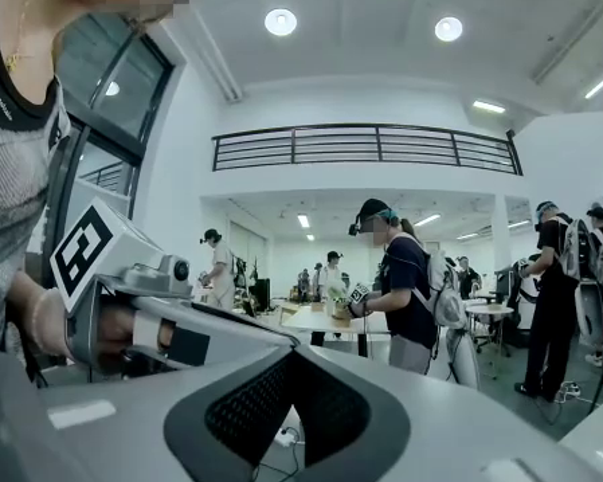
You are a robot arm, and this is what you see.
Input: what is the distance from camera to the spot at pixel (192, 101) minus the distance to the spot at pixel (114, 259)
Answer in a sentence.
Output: In this image, the spot at pixel (192, 101) is behind the spot at pixel (114, 259) by roughly 2.56 metres.
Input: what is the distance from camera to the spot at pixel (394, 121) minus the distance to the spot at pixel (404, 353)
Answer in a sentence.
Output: In this image, the spot at pixel (394, 121) is behind the spot at pixel (404, 353) by roughly 2.41 metres.
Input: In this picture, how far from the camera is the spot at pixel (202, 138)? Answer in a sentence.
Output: The spot at pixel (202, 138) lies at roughly 3.13 metres from the camera.
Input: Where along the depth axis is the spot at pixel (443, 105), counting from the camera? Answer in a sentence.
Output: The depth of the spot at pixel (443, 105) is 3.23 metres.
